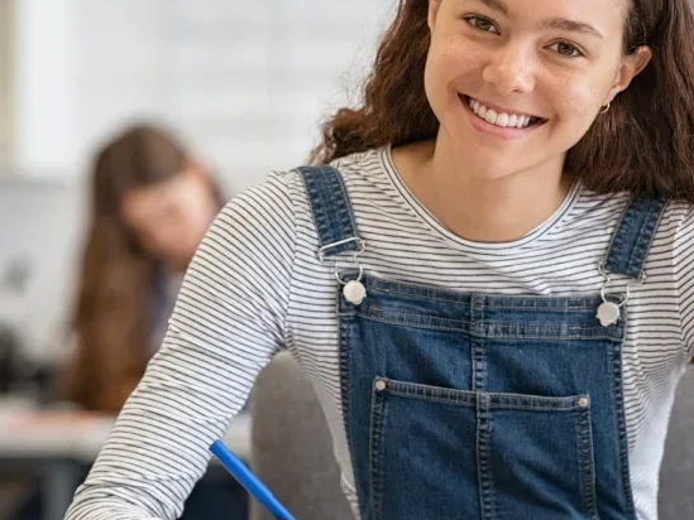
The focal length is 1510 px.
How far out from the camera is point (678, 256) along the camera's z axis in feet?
4.24

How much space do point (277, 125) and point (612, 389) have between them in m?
3.25

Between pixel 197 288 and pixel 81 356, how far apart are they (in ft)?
5.80

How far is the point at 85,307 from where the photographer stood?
3010 millimetres

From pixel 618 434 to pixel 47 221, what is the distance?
342 centimetres

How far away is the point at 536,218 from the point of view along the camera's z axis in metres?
1.34

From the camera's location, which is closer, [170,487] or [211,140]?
[170,487]

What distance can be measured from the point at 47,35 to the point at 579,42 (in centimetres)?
344

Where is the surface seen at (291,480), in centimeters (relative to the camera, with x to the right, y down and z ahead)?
(-6, 22, 151)

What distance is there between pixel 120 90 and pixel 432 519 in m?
3.39

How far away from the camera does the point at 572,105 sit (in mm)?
1226

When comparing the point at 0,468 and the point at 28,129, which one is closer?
the point at 0,468

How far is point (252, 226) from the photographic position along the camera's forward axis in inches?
51.9

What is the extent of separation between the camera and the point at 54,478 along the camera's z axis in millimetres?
2685

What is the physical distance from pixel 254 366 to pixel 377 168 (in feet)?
0.72

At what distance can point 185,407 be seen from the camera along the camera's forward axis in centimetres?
126

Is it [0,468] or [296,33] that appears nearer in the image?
[0,468]

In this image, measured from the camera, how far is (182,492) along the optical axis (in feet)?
4.12

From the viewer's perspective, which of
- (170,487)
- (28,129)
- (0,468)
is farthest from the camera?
(28,129)

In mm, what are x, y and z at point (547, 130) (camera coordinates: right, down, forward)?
(166, -107, 1248)

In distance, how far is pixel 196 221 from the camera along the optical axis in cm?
297

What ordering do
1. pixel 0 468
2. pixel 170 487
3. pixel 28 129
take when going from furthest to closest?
pixel 28 129 → pixel 0 468 → pixel 170 487

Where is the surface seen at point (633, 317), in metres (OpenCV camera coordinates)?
(0.25, 0.05, 1.30)
